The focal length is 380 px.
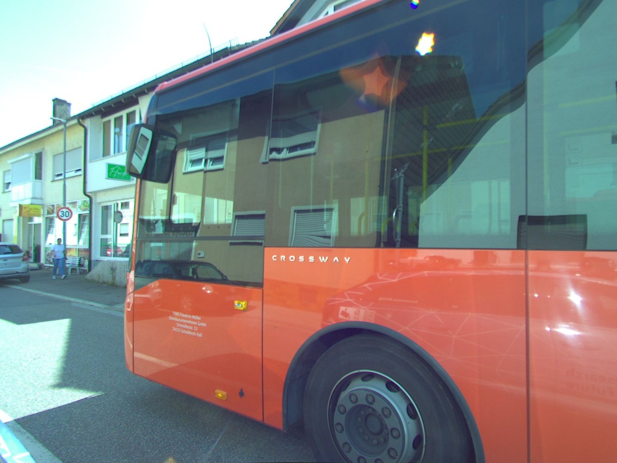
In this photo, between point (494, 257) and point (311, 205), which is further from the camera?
point (311, 205)

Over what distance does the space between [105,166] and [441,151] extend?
13.3 meters

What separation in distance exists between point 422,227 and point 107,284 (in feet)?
44.2

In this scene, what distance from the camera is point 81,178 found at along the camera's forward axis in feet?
55.1

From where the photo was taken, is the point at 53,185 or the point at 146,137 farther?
the point at 53,185

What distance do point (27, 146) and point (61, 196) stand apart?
5603 mm

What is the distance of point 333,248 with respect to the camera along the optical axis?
2.19m

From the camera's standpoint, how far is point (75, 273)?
17.0 meters

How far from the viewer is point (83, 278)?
15.5m

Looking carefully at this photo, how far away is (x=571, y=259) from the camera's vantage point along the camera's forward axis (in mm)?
1587

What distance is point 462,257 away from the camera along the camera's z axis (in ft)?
5.78

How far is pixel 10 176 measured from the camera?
22.5 meters

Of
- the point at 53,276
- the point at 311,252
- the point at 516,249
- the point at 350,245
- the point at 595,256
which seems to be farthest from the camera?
the point at 53,276

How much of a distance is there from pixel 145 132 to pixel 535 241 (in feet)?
9.69

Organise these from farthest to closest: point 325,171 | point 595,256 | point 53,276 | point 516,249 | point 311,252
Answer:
point 53,276, point 325,171, point 311,252, point 516,249, point 595,256

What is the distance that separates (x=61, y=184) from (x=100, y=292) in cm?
904

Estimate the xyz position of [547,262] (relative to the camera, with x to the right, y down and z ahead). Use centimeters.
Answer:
(99, 13, 164)

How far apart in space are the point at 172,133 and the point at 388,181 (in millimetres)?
2317

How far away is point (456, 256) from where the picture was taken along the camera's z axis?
1.77 m

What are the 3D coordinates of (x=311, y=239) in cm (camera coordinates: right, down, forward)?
(1, 5, 237)

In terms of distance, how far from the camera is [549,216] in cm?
160

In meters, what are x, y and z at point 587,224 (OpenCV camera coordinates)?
(1.12, -0.03, 1.59)

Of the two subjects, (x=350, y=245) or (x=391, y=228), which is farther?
(x=350, y=245)
